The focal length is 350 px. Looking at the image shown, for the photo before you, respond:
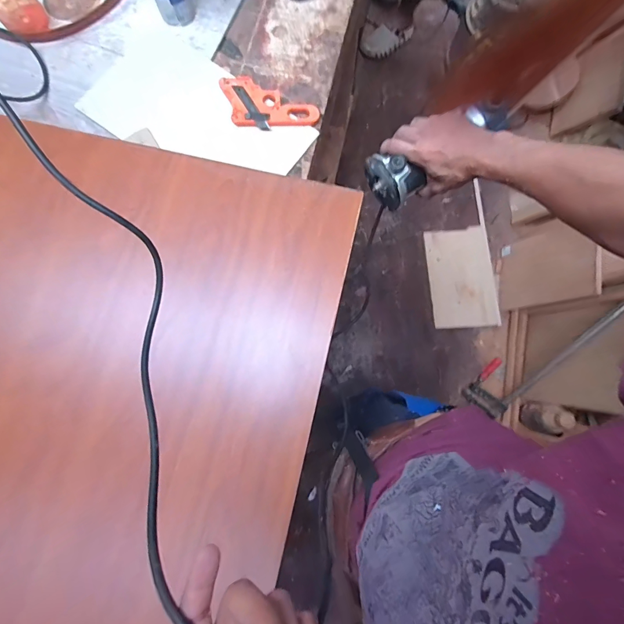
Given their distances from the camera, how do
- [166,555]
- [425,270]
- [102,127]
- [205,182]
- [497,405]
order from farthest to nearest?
[425,270] → [497,405] → [102,127] → [205,182] → [166,555]

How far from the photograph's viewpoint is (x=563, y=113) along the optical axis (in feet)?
4.97

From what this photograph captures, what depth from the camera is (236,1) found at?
2.248 ft

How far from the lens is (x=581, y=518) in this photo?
19.1cm

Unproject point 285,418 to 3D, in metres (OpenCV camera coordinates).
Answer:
(-0.037, 0.146, 0.481)

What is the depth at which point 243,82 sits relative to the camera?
634 millimetres

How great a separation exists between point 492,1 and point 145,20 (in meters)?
1.29

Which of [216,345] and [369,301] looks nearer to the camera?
[216,345]

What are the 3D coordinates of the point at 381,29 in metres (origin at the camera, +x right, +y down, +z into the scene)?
(0.319, -1.303, 1.616)

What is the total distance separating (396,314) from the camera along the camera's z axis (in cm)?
141.3

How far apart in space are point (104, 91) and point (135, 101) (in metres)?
0.06

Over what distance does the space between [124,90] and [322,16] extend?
40.4cm

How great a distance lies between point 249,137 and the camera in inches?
24.40

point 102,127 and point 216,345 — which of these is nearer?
point 216,345

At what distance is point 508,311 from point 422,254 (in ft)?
1.32

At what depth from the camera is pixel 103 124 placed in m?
0.61

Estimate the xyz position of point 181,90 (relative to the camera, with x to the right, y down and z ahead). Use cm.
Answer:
(-23.9, -40.6, 64.3)

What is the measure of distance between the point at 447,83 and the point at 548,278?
3.168ft

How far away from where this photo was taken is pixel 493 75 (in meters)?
1.45

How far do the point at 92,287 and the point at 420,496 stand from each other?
502mm

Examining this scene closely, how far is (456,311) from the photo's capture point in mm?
1413

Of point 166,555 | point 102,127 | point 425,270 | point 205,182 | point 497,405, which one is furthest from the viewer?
point 425,270

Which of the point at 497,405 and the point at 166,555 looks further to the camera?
the point at 497,405
